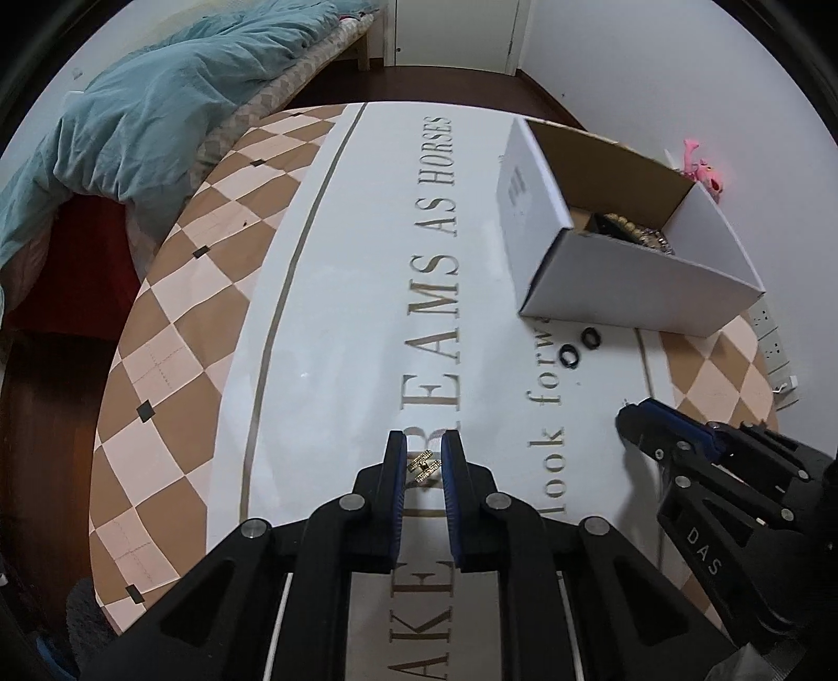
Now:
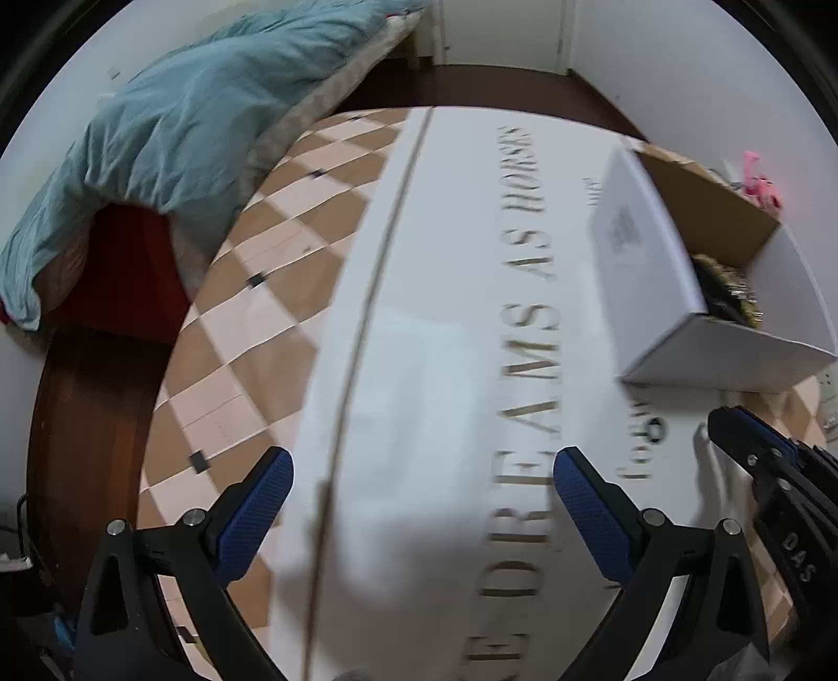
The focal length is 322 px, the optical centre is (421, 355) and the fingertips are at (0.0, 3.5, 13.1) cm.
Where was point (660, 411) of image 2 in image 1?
[565, 341]
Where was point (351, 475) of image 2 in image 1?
[272, 404]
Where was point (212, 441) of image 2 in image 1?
[158, 390]
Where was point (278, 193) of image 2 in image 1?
[223, 180]
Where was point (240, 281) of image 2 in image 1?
[187, 254]
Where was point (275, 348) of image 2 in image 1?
[214, 304]
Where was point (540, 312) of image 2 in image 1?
[443, 261]
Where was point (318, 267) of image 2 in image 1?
[254, 237]
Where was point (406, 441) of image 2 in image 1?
[321, 371]
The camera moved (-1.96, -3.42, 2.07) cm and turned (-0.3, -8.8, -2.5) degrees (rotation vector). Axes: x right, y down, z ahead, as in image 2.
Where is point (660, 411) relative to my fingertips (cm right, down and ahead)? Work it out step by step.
Same point in image 1: (565, 341)
Lens distortion: too large to triangulate
Depth by eye: about 13.7 cm
Right of the camera: about 12.9 cm
Down from the camera: about 3.0 cm
From the fingertips = (right, down, depth) - fingertips = (12.9, 3.0, 13.7) - (0.0, 3.5, 13.1) = (12.9, -0.5, 0.6) cm
Between the fingers? no
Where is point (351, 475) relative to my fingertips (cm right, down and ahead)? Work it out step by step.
Same point in image 1: (272, 404)
Lens distortion: small
Without the rotation = (272, 404) rotated by (0.3, 8.8, 2.5) degrees = (327, 394)
Disparity in y = 394 - 475 = -81 px
Pixels from centre = 394 - 355 = 39 px
Depth = (focal length * move down - pixels from centre * move ahead) / disparity = (322 * (-3.42) - 39 * 2.07) / (-81) = (-1101.24 - 80.73) / (-81) = -1181.97 / (-81) = 14.6 cm
Right of the camera: about -3.4 cm
Down from the camera: about 5.8 cm
From the fingertips = (right, down, depth) - fingertips = (-3.4, 5.8, 14.6) - (0.0, 3.5, 13.1) = (-3.4, 2.3, 1.5) cm
Between the fingers? no
